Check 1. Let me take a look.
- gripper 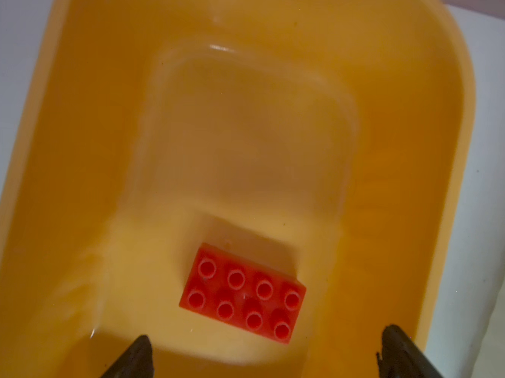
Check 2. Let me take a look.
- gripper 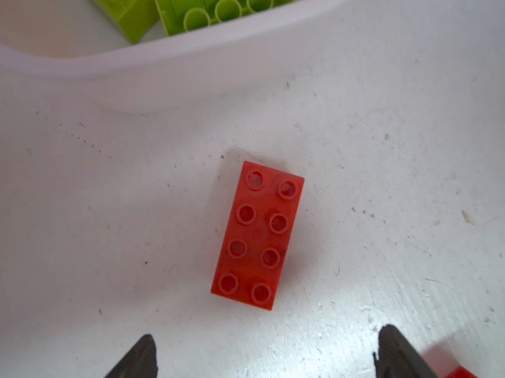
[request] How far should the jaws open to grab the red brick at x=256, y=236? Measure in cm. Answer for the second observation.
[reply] 3.2 cm.
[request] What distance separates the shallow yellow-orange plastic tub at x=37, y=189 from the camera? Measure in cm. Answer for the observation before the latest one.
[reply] 9.5 cm.
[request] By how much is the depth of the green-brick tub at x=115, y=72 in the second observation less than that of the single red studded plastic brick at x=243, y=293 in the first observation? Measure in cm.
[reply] 5.7 cm.
